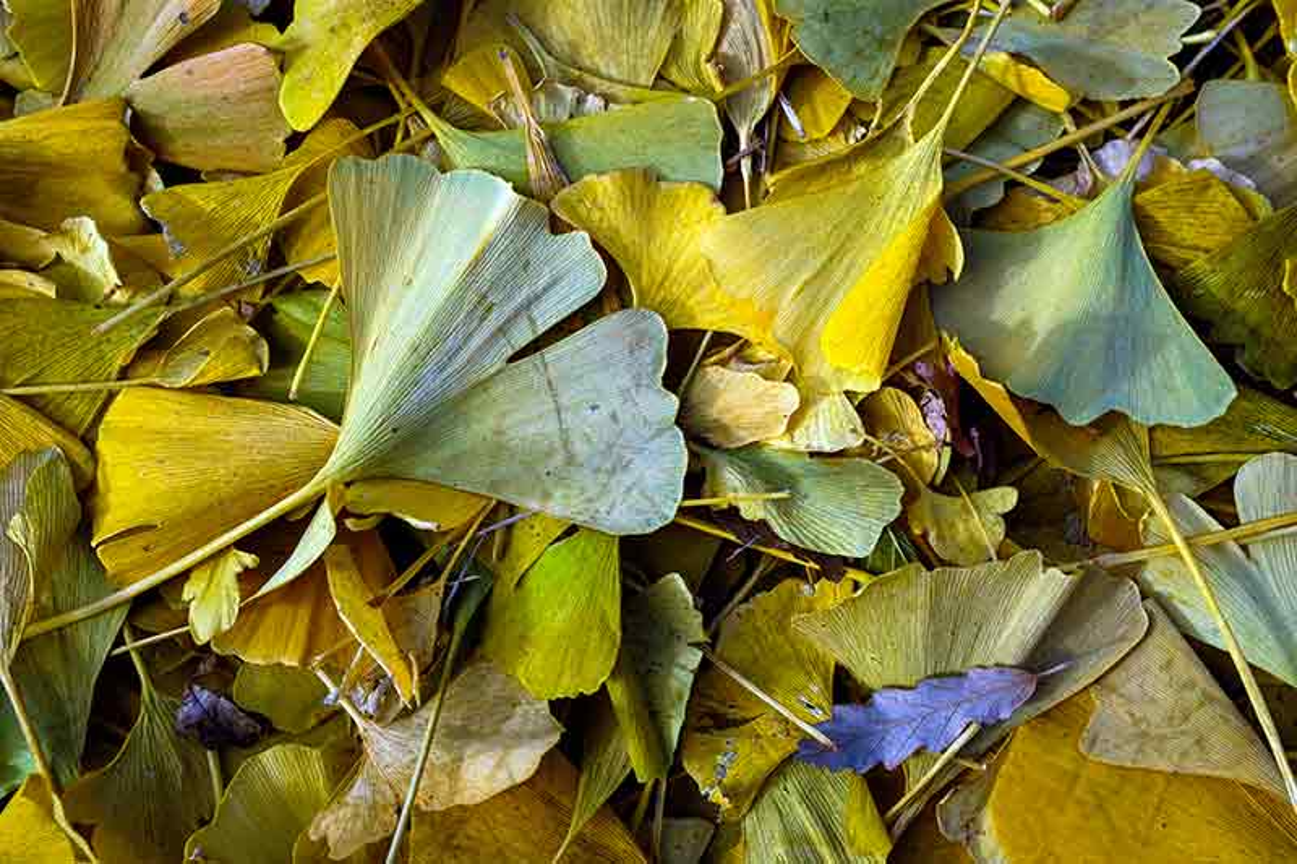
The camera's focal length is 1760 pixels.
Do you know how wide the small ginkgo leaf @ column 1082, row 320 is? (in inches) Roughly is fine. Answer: Somewhere near 2 inches.
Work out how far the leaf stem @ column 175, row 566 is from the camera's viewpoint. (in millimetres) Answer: The leaf stem @ column 175, row 566 sits about 298 millimetres away.
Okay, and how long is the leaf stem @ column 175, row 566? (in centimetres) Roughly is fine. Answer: Around 6 centimetres, longest side.
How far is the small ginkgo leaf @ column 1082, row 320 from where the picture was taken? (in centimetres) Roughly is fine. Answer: 30 centimetres.
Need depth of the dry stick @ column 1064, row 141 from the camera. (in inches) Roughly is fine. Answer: 12 inches.
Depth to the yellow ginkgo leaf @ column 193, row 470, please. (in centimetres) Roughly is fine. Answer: I'd say 30 centimetres.
